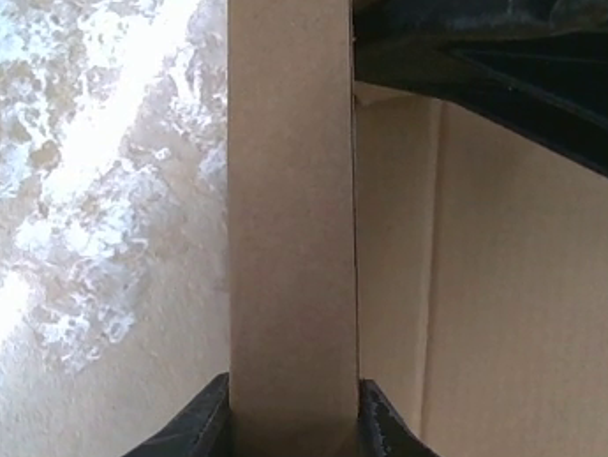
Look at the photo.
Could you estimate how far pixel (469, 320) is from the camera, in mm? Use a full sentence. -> The distance between the lens and pixel (469, 320) is 192 millimeters.
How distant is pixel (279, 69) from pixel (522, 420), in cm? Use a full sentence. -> The vector from pixel (522, 420) to pixel (279, 69) has a length of 13.4 centimeters.
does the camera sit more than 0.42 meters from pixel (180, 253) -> no
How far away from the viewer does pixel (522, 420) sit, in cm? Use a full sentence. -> The range from the camera to pixel (522, 420) is 19.2 centimeters.
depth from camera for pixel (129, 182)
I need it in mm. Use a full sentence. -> From the lens, pixel (129, 182) is about 189 millimeters away.
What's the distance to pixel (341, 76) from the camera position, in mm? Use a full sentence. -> From the lens, pixel (341, 76) is about 106 millimeters away.
